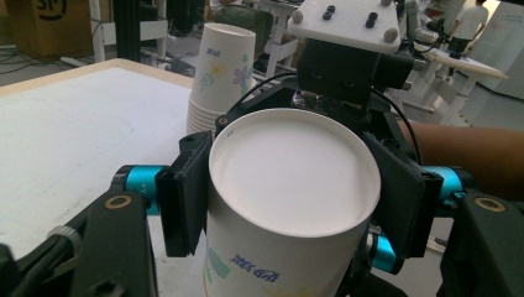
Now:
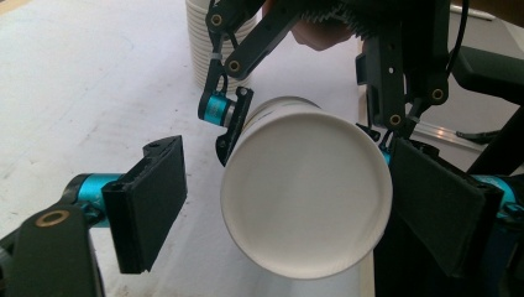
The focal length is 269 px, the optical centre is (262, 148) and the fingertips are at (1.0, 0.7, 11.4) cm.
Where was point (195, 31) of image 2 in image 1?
[194, 125]
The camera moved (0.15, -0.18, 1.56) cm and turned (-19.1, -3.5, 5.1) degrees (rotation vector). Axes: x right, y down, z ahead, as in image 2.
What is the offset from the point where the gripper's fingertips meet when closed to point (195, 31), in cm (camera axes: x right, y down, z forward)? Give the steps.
Match in image 1: (194, 125)
Lens distortion: small
Without the rotation = (194, 125) rotated by (19.1, 3.5, -5.1) degrees = (200, 36)
Shift in x = 200 - 195 = 5 px, too small to triangulate
Depth by eye ≈ 26.6 cm
Right of the camera = (x - centre x) · depth / focal length = (195 - 262) · 26.6 / 269 = -6.6 cm
Down from the camera = (y - centre y) · depth / focal length = (31 - 148) · 26.6 / 269 = -11.6 cm
Offset = (right, down, depth) - fingertips = (-6.6, -11.6, 26.6) - (1.0, 0.7, 11.4) = (-7.6, -12.3, 15.2) cm
Between the fingers? no
